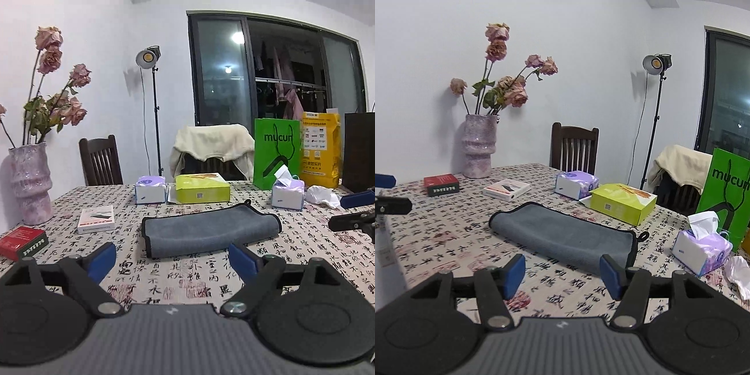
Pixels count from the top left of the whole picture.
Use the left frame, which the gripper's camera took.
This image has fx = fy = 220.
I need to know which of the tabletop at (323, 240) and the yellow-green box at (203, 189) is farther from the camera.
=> yellow-green box
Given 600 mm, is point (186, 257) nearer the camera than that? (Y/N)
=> Y
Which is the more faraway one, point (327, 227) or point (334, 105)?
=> point (334, 105)
